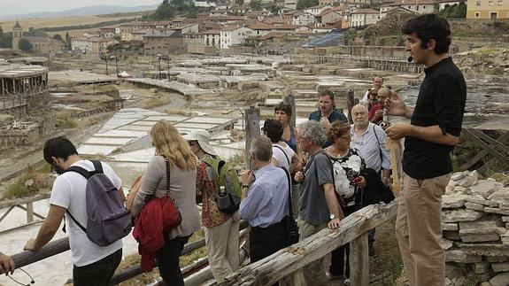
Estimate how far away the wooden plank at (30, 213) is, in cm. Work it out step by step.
Opposite edges: (29, 202), (30, 222)
Real span ≈ 38.0 cm
Span in the image = √((30 - 29)² + (222 - 202)²) = 20 px
Focal length ≈ 500 px
Depth = focal length × real span / span in the image = 500 × 38.0 / 20 = 950.0 cm
